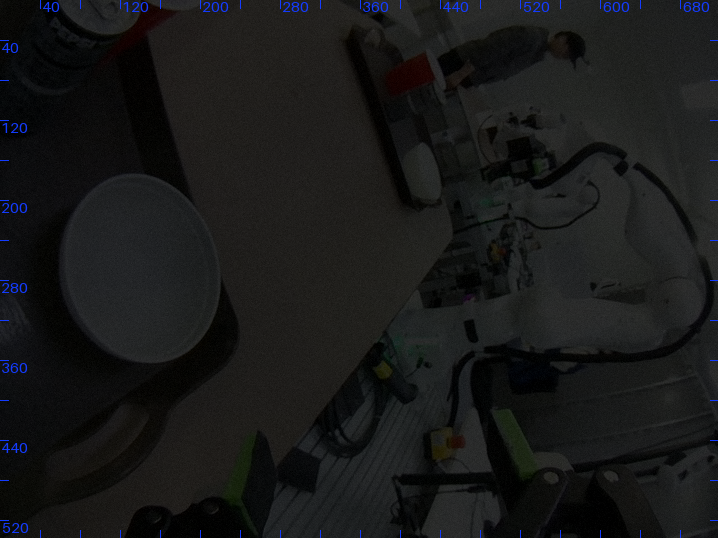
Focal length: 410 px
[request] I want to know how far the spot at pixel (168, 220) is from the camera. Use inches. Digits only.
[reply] 10.6
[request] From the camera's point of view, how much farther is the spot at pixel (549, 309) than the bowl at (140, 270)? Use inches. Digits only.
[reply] 21.3
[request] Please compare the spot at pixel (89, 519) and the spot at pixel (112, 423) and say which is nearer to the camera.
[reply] spot at pixel (89, 519)
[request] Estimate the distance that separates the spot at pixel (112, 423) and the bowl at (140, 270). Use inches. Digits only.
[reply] 4.3
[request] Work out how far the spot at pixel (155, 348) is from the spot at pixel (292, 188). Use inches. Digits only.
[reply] 11.5
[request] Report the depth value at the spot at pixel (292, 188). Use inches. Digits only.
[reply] 19.0
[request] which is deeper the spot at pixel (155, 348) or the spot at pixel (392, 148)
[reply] spot at pixel (392, 148)
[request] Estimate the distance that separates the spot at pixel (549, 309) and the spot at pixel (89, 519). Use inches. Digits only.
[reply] 33.9
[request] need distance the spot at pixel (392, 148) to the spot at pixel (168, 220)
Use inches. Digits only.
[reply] 21.7
